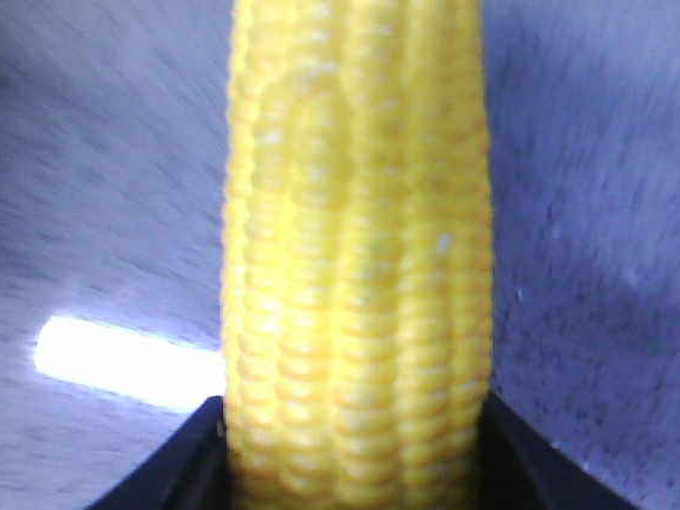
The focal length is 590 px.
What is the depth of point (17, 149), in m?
0.232
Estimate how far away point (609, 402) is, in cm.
22.7
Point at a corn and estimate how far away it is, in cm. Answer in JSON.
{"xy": [357, 237], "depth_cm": 8.3}
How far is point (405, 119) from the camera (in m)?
0.084
